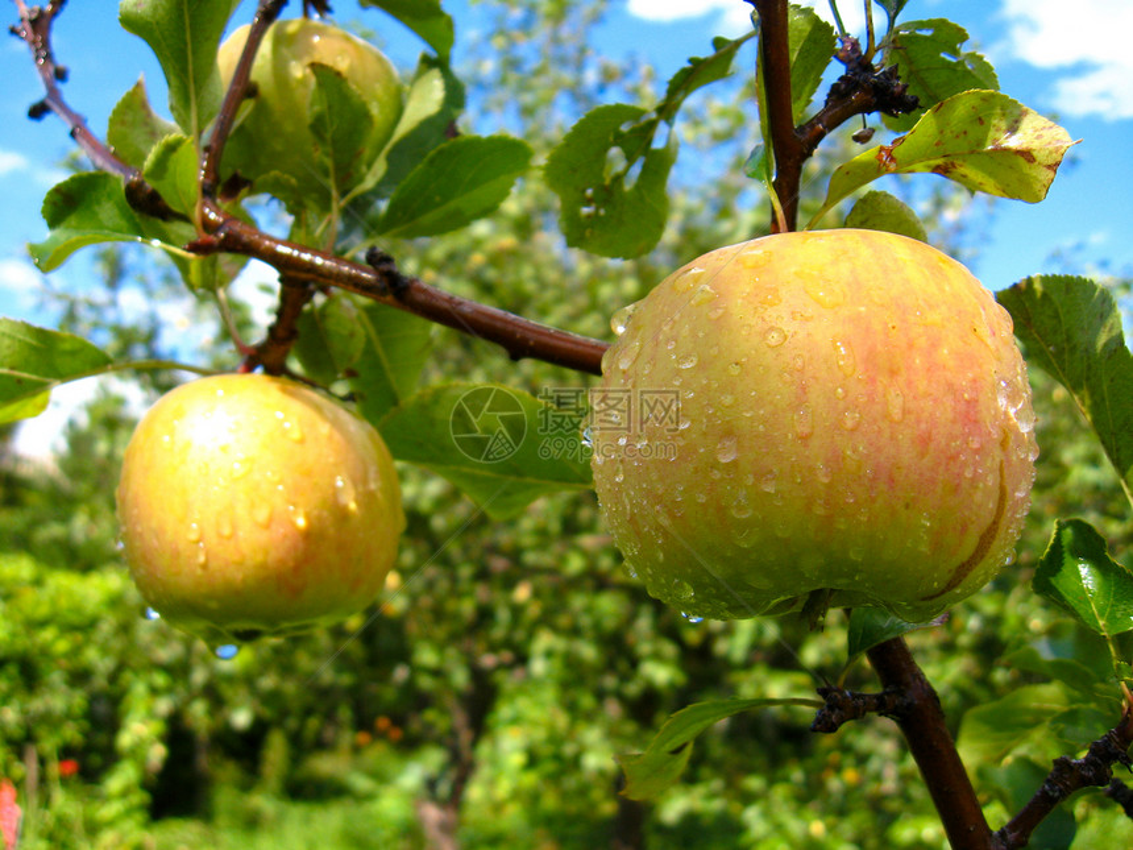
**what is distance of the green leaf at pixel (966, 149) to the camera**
216 millimeters.

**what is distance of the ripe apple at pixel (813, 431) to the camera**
198 millimeters.

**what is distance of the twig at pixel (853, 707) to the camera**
234 millimeters.

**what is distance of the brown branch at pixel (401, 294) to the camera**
264 millimeters.

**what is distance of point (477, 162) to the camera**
297 millimeters.

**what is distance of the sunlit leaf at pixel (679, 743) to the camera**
245 millimeters.

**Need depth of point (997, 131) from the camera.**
212 millimeters.

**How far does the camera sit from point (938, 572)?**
206 millimeters.

